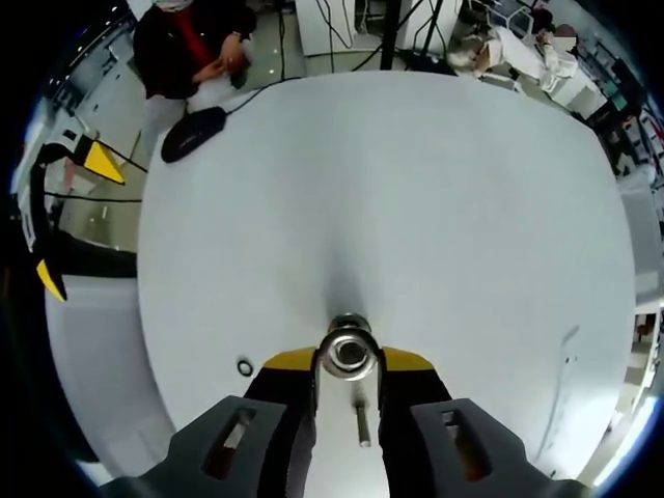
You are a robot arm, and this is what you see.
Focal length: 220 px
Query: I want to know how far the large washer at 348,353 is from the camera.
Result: About 12.4 cm from the camera.
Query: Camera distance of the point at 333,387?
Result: It's about 17.8 cm away.
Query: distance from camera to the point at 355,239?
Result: Approximately 19.9 cm.
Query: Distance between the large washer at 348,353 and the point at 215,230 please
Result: It comes to 18.0 cm.
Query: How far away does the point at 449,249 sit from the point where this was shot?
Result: That's 19.5 cm.
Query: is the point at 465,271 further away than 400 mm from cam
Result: no
